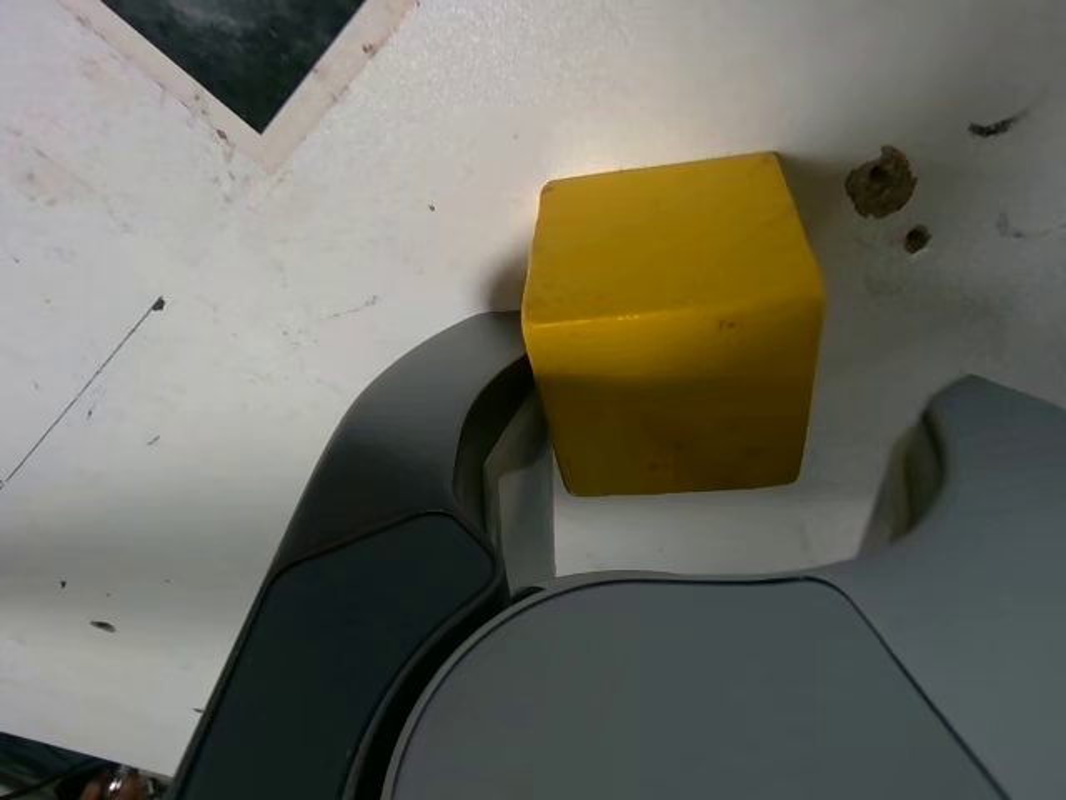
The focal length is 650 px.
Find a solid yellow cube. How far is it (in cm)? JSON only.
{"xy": [675, 300], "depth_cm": 8.4}
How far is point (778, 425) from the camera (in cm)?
9.5
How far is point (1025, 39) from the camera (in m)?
0.09
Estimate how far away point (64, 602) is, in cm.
26.0
